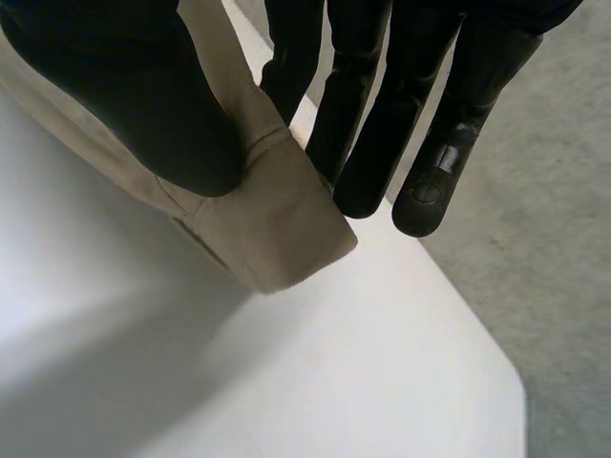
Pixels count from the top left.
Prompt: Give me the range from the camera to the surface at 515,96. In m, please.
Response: 0.600 meters

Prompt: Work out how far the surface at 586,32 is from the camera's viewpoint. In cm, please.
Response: 54.3 centimeters

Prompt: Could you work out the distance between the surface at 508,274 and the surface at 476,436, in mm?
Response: 293 millimeters

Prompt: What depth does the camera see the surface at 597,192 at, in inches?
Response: 22.5 inches

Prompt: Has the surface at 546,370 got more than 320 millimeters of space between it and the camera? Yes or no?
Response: Yes

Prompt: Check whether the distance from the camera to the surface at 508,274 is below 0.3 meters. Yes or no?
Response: No

